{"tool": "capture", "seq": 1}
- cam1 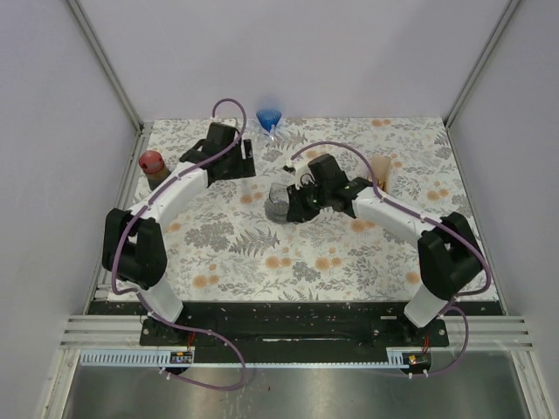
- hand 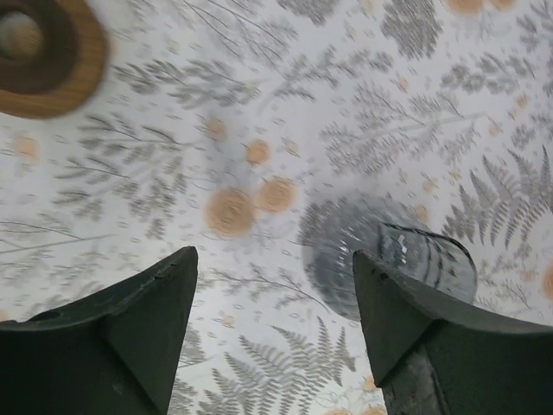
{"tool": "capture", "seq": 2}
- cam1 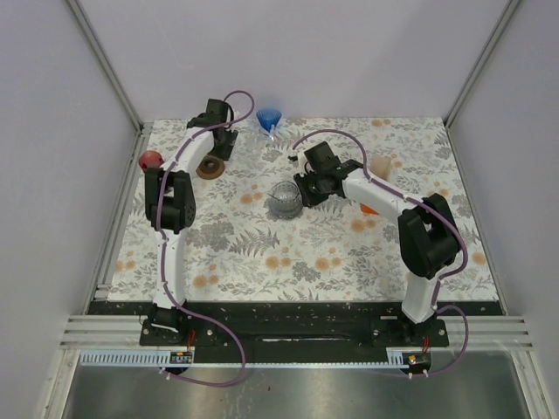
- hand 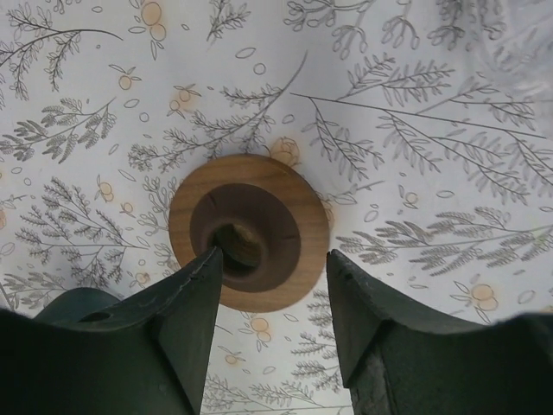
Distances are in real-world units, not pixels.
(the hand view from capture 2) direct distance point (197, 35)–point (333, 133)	9.2 centimeters
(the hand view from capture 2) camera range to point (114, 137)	21.7 centimeters
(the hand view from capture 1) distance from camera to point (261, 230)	28.9 centimeters
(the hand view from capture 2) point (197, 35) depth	18.3 centimeters
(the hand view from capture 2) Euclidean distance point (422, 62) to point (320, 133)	5.9 centimeters
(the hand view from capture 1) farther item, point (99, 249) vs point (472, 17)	Point (472, 17)
